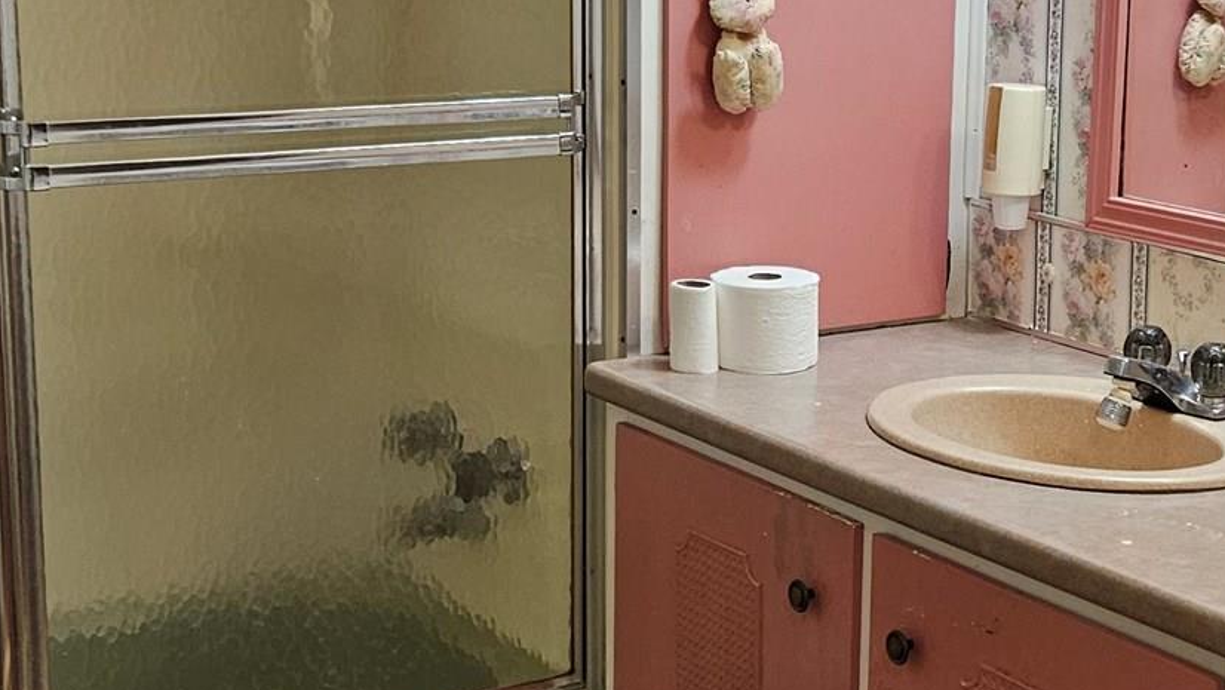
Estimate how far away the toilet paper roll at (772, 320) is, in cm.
267.9
